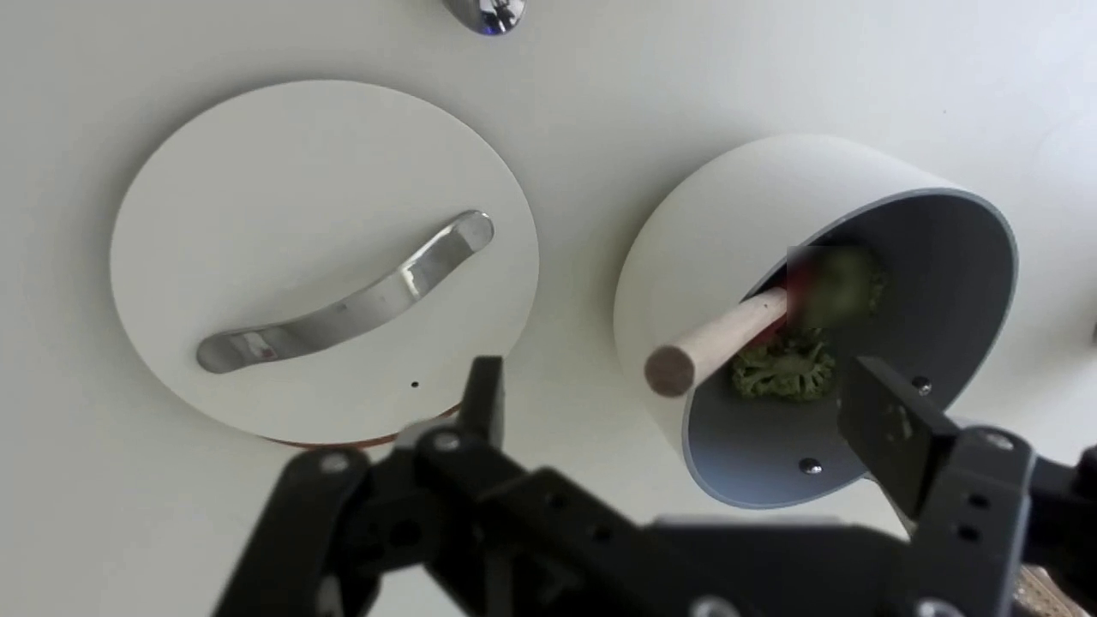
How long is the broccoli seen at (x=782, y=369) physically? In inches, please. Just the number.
2.7
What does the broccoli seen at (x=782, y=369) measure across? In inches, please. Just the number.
1.7
